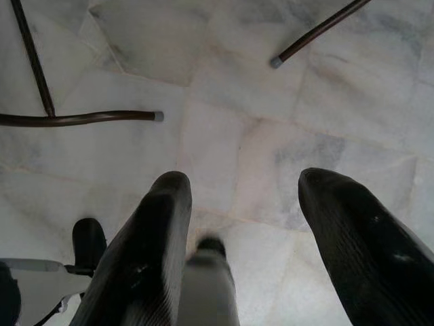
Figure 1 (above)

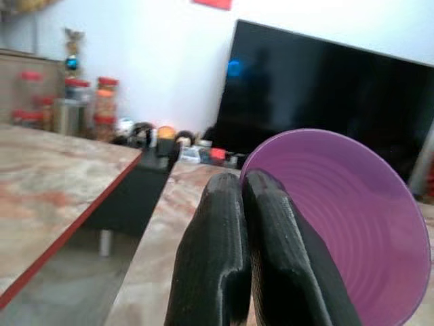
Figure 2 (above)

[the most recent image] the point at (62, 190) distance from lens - 474 millimeters
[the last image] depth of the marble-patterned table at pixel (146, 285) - 306 millimeters
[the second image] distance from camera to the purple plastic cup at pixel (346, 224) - 134 millimeters
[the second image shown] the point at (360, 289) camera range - 114 millimeters
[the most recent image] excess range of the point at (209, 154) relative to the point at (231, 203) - 1184 millimeters
